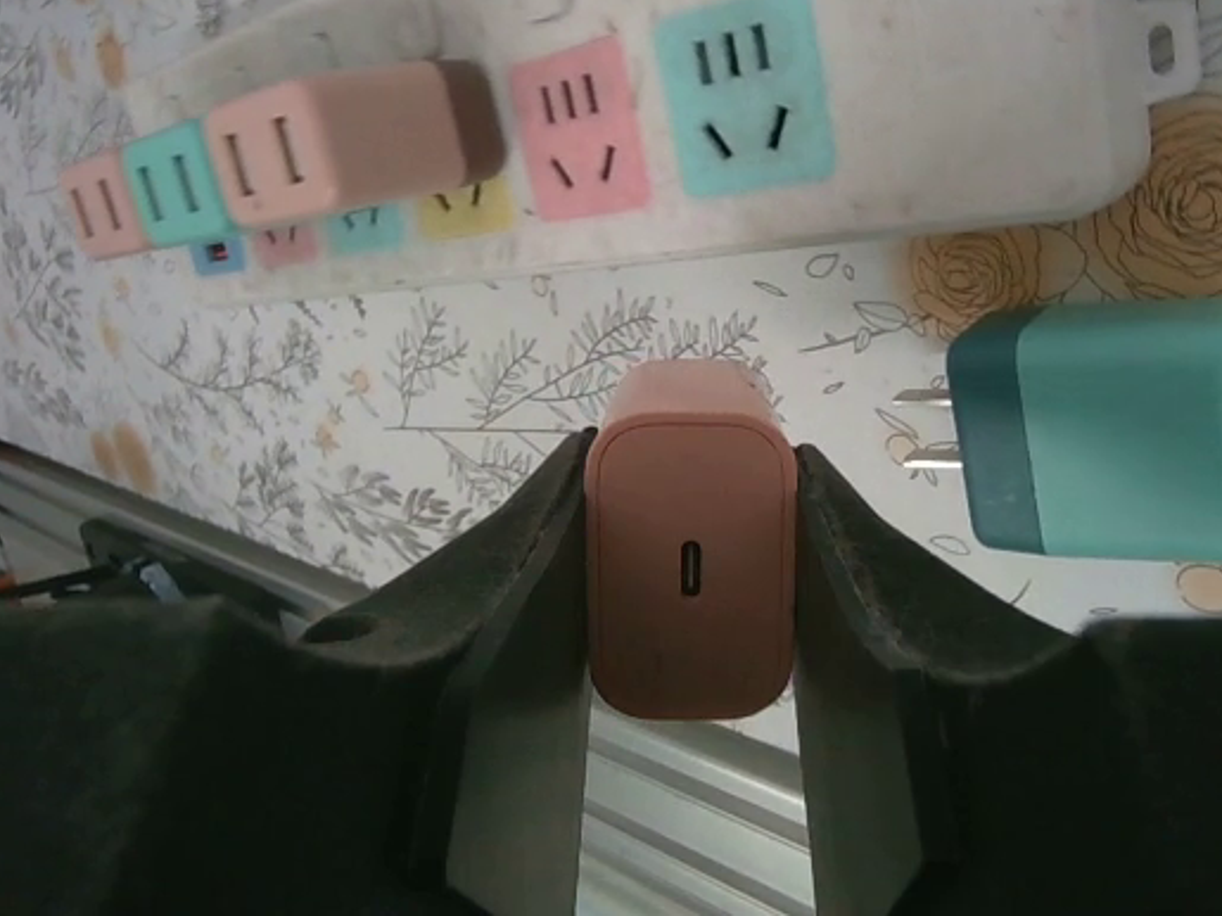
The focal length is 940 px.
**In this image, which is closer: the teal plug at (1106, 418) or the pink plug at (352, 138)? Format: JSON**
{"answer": "teal plug"}

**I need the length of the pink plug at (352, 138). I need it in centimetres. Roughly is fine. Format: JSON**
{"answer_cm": 6}

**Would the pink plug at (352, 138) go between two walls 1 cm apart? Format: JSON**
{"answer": false}

